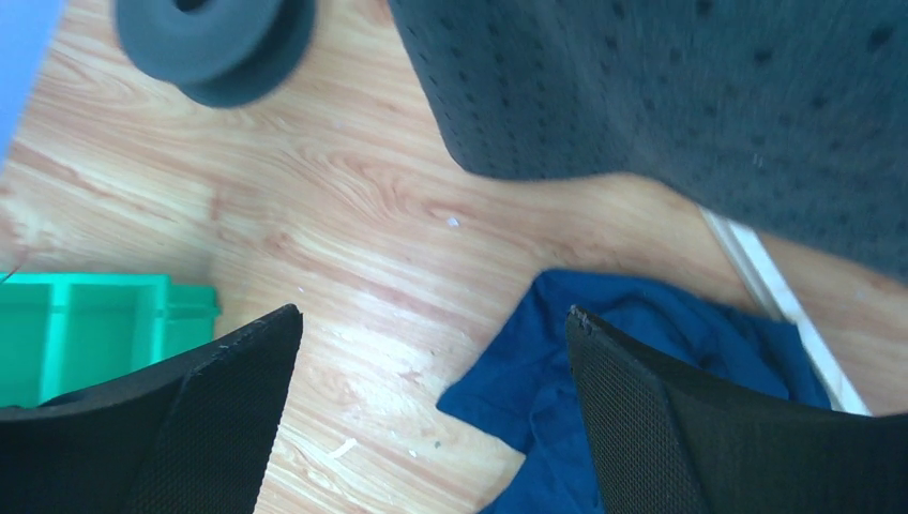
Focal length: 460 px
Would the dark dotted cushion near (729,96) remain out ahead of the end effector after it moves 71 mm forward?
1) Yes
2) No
2
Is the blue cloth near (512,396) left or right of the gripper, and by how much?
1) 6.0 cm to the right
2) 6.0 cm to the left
1
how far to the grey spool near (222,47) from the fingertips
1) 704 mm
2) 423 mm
2
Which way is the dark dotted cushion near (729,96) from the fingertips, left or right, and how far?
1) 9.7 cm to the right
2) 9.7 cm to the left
1
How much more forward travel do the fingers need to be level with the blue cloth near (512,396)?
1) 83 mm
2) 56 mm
1
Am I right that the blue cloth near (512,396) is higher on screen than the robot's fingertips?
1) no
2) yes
1
